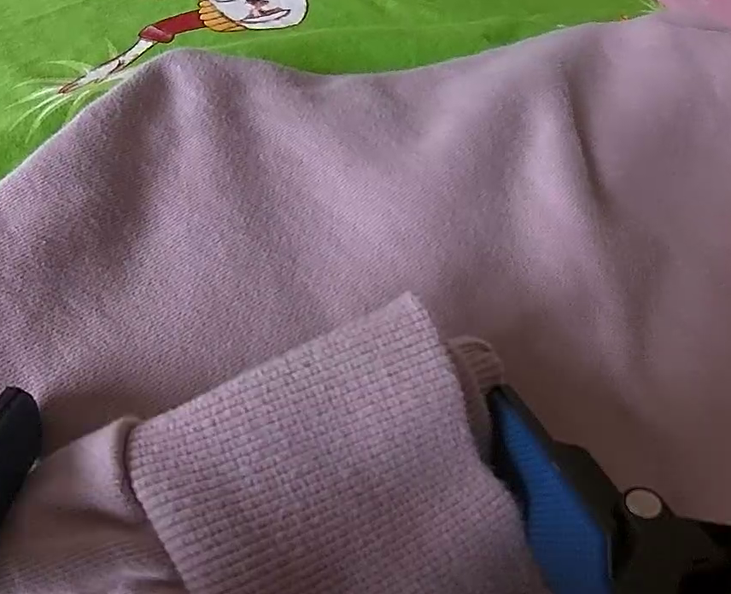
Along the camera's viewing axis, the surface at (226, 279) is 12.3 cm out.
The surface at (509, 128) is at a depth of 15.3 cm.
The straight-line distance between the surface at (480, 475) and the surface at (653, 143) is 15.3 cm.
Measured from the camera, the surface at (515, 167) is 14.9 cm away.
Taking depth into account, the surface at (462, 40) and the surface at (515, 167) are 10.4 cm apart.
